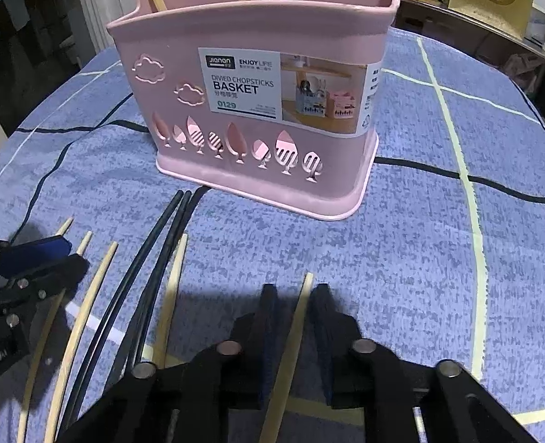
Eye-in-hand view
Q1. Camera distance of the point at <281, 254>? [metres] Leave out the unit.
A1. 0.140

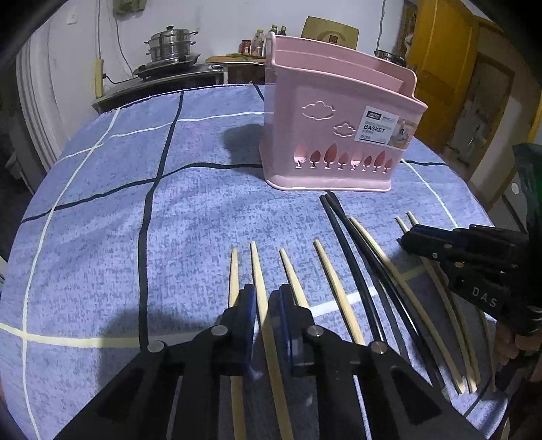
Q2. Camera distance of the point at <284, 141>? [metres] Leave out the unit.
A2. 0.156

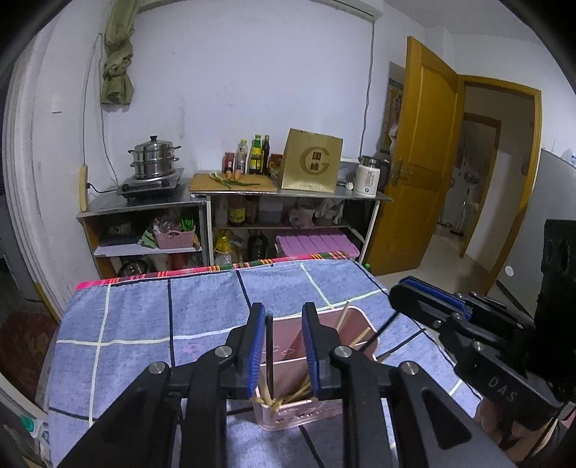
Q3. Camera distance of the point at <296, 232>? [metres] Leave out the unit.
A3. 1.587

